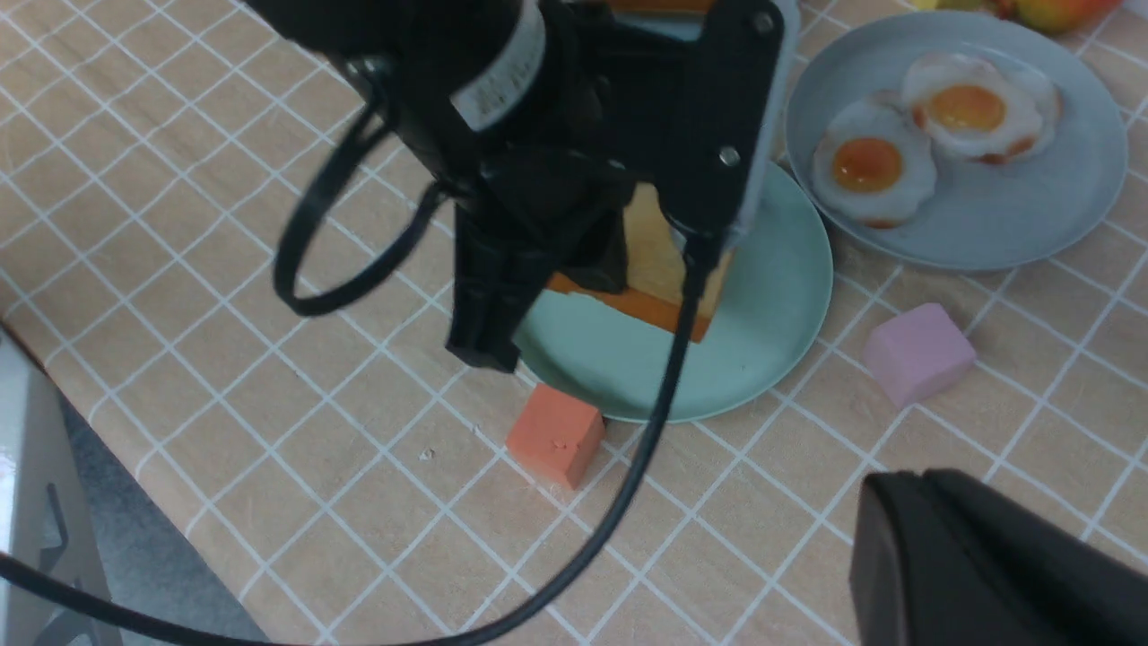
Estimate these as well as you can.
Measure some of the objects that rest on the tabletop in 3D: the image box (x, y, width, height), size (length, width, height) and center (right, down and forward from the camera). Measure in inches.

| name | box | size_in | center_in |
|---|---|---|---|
| pink block | [863, 303, 113, 106] | [1.6, 1.5, 1.3] | [6.7, 0.8, 16.0] |

